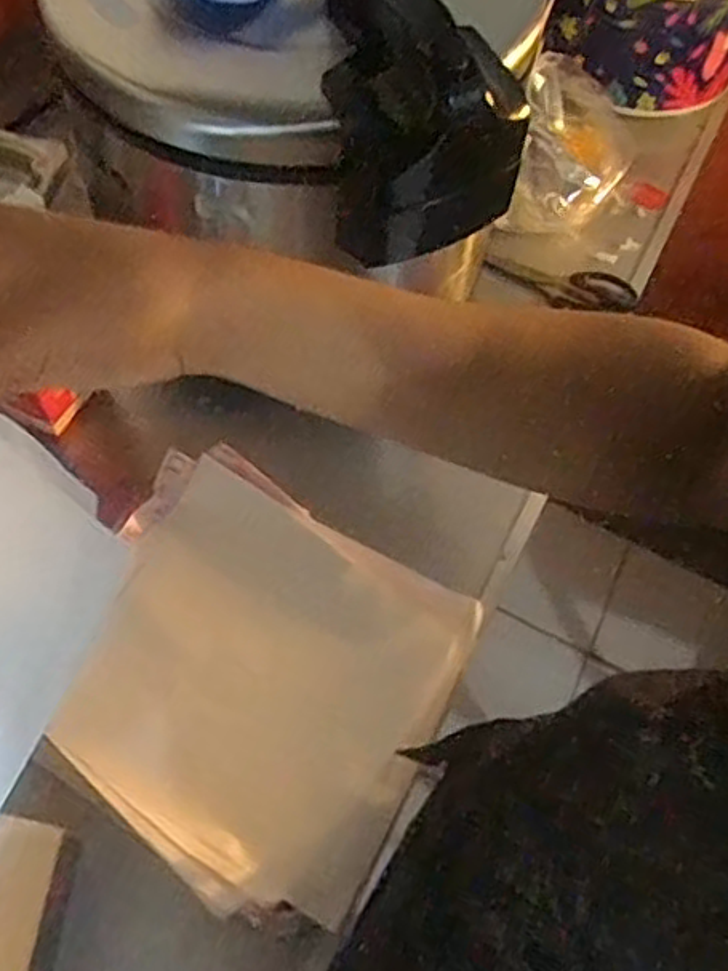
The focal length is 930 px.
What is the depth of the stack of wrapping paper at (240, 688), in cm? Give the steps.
Edge pixels: (363, 545), (195, 896)
Actual size ≈ 29.8 cm
Apparent size = √((363 - 195)² + (896 - 545)²) = 389 px
Depth = focal length · actual size / apparent size = 930 · 29.8 / 389 = 71.2 cm
